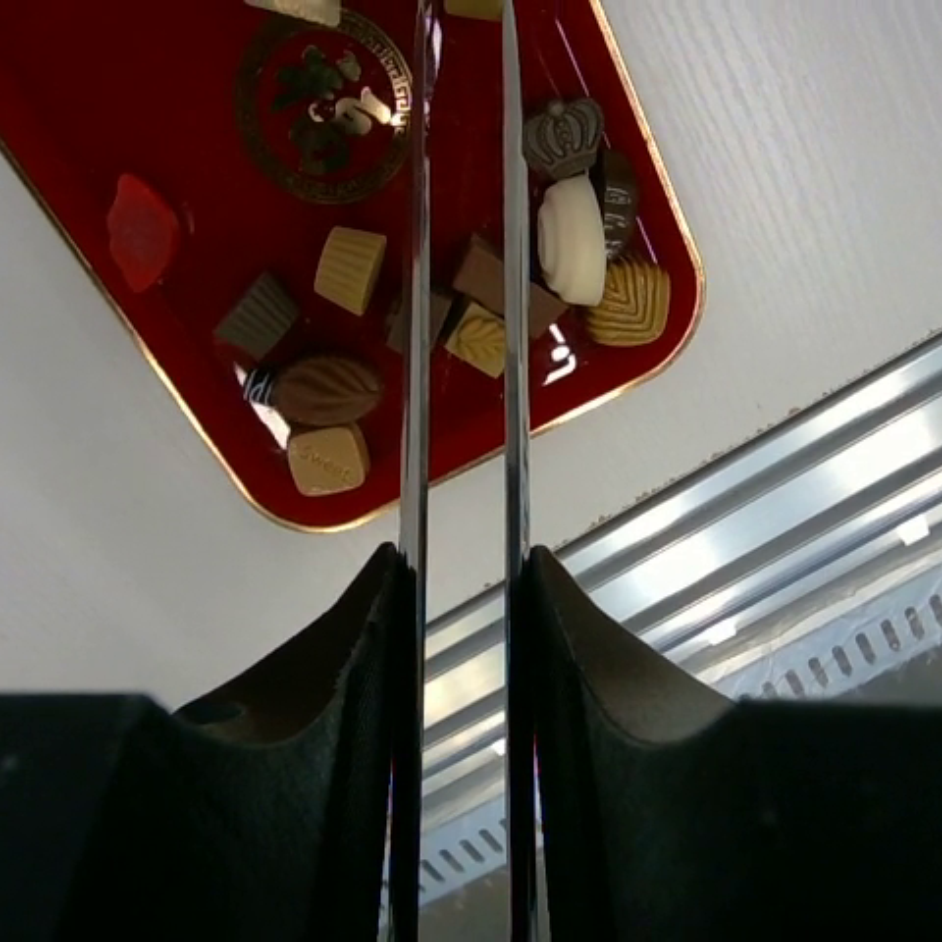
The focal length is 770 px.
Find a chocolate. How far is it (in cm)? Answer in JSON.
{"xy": [318, 391], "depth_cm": 24.5}
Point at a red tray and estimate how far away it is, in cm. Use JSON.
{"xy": [93, 93], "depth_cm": 22.5}
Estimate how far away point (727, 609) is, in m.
0.313
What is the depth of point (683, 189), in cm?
24.8
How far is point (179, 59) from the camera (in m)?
0.224
